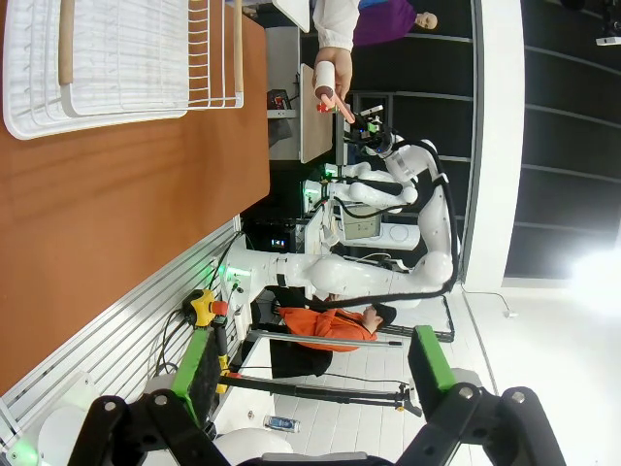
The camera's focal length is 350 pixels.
pixel of the table: (117,194)
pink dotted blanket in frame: no
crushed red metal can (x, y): no crushed red metal can in this image
